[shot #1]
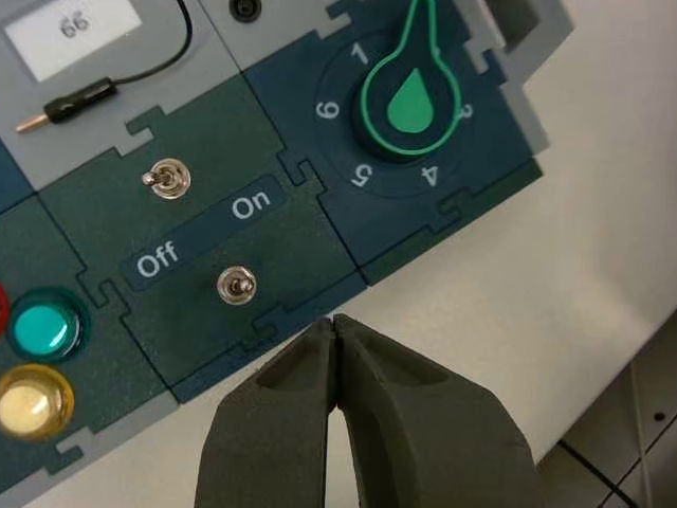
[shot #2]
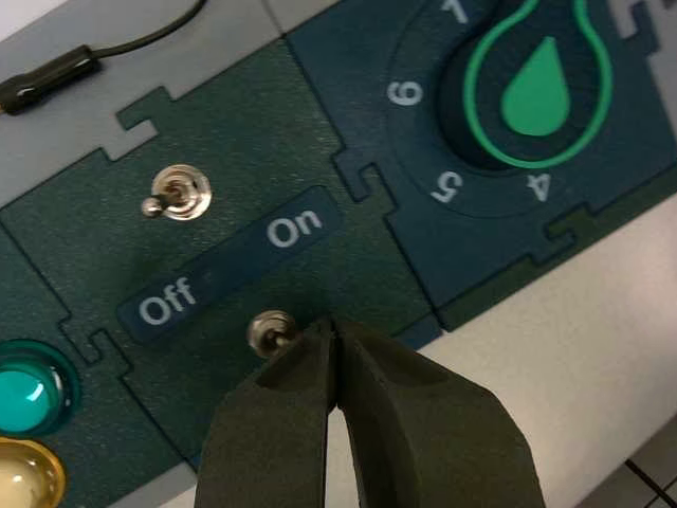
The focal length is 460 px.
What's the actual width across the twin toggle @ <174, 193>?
Approximately 1.7 cm.
